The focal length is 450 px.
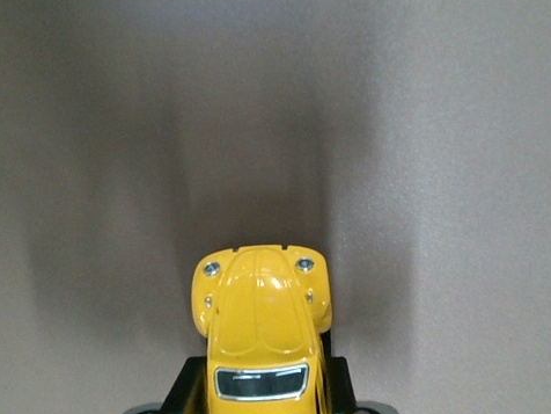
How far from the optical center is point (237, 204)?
6.51 inches

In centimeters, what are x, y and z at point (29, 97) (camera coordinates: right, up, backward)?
(-8.7, 3.9, -16.3)

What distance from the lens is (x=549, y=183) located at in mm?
154

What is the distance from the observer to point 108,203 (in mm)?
168

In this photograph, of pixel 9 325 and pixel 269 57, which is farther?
pixel 9 325

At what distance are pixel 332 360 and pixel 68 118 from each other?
4.96 inches

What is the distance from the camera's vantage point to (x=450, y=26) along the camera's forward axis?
0.482 ft

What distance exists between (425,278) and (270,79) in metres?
0.092

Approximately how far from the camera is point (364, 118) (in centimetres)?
15.5

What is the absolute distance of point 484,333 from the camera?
0.549ft

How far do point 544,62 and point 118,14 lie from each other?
14.5 centimetres

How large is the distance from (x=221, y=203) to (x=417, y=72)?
0.271 ft

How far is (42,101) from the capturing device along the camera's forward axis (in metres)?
0.163

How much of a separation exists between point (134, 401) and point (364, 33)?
16.6 cm

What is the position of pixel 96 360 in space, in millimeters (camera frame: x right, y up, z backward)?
(-71, -61, -180)

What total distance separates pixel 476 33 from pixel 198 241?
121 mm

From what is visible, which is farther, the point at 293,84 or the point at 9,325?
the point at 9,325

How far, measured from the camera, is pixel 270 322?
134mm

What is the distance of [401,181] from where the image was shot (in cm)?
15.8

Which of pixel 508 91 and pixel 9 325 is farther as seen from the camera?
pixel 9 325

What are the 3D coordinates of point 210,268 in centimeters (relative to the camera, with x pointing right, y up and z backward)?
(-2.2, -2.1, -15.1)
